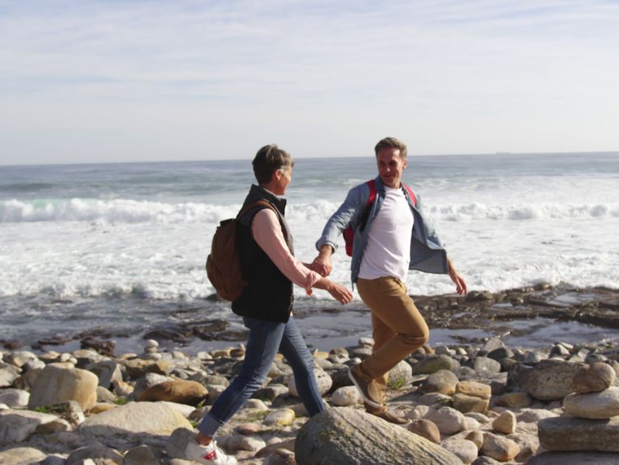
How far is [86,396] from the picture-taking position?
18.5 ft

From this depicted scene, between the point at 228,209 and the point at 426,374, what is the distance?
1981cm

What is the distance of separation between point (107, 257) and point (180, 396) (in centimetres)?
1005

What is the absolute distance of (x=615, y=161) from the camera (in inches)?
2388

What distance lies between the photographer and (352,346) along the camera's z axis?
9090 mm

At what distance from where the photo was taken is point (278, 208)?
391 centimetres

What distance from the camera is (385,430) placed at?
142 inches

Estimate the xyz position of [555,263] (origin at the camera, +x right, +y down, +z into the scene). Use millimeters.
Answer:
(4286, 533, 13379)

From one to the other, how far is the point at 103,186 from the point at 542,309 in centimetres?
3025

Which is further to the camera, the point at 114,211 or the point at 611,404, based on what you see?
the point at 114,211

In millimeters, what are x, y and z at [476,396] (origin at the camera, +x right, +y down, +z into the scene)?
(1129, 1101, 5186)

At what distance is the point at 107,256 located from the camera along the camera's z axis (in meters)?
15.5

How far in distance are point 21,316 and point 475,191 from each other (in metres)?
23.3

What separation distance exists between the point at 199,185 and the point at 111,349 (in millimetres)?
27165

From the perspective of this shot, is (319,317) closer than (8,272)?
Yes

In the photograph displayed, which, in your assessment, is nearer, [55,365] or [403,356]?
[403,356]

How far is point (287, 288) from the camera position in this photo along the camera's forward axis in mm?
3955

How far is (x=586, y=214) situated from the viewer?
22.4 metres

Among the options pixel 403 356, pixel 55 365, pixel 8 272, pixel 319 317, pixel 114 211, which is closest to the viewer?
pixel 403 356

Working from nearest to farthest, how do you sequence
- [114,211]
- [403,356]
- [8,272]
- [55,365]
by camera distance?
1. [403,356]
2. [55,365]
3. [8,272]
4. [114,211]

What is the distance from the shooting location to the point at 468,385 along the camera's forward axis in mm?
5315

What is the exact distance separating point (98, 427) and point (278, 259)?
175 cm

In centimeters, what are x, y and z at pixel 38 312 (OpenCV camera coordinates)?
(-388, 114, 1124)
